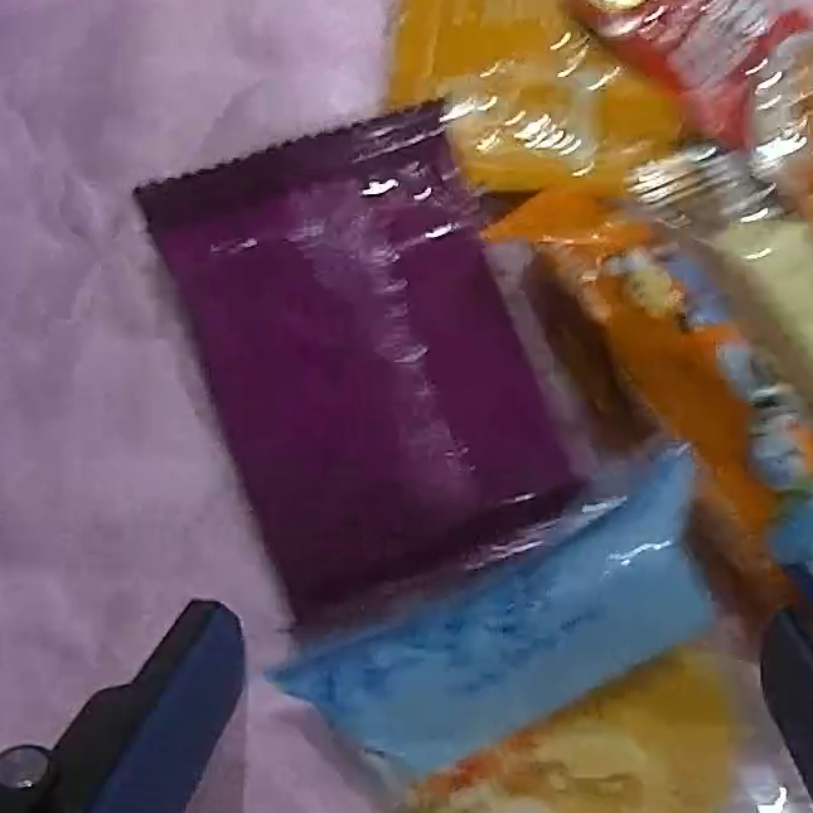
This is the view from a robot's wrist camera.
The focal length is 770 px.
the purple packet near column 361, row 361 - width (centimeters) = 5
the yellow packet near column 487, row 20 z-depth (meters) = 0.13
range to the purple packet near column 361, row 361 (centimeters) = 11
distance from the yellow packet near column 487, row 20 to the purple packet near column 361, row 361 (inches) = 3
